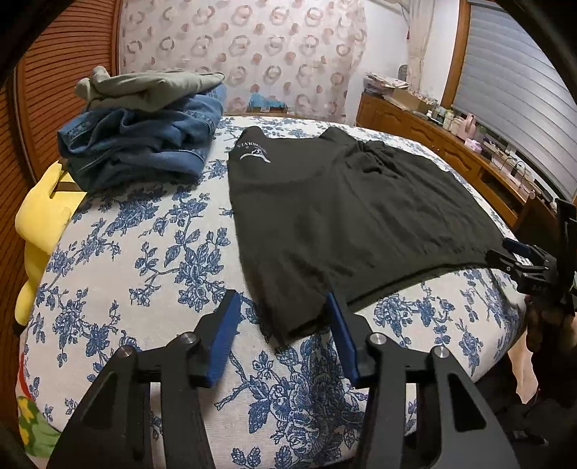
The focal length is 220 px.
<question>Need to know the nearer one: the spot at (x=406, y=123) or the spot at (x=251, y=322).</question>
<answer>spot at (x=251, y=322)</answer>
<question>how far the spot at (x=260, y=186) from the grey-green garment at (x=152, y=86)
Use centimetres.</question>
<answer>14.2</answer>
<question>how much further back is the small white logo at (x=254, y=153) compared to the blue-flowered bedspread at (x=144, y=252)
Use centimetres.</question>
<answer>8.8</answer>
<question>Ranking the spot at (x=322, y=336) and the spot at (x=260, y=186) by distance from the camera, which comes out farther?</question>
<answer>spot at (x=260, y=186)</answer>
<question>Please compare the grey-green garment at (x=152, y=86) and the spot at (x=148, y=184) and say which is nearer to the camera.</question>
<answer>grey-green garment at (x=152, y=86)</answer>
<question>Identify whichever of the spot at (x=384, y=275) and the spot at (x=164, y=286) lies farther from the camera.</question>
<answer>spot at (x=384, y=275)</answer>
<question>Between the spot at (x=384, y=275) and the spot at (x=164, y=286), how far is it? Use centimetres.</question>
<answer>15.2</answer>
